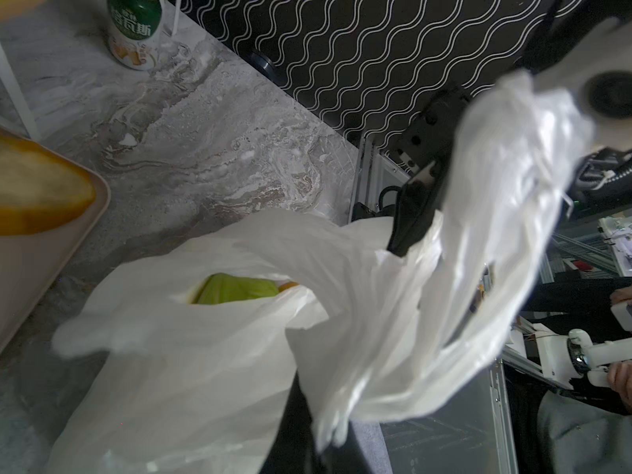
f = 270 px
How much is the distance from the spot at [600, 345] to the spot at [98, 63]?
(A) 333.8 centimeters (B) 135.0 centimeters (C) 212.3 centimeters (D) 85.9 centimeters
(B) 135.0 centimeters
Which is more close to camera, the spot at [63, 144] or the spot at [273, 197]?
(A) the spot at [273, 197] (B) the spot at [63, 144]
(B) the spot at [63, 144]
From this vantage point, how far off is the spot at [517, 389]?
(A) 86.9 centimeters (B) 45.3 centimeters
(A) 86.9 centimeters
